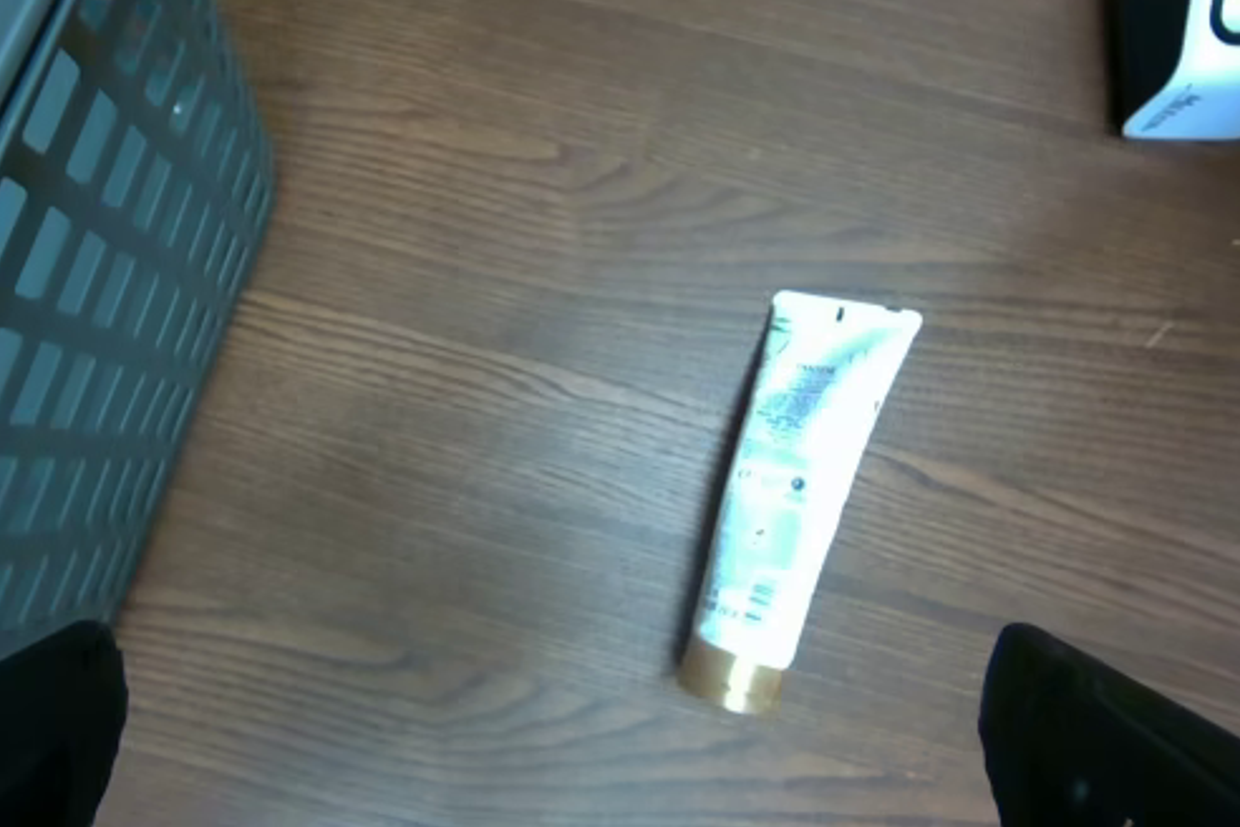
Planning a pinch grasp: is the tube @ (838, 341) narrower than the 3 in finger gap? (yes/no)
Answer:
yes
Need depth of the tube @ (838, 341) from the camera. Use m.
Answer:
~0.424 m
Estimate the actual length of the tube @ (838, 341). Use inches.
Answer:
~8.5 in
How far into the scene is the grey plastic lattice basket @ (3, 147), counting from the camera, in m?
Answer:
~0.190 m
